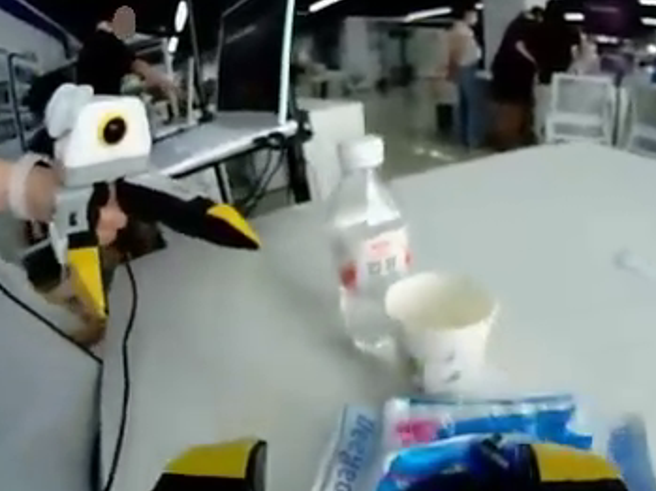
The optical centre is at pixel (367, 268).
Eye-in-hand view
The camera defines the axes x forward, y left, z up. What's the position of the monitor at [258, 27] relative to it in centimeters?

[54.0, 20.7, 39.8]

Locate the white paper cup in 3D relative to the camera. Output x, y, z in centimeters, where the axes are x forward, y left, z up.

[29.1, -4.2, -3.0]

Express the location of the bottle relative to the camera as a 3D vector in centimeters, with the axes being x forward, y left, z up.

[28.2, 1.0, 1.8]

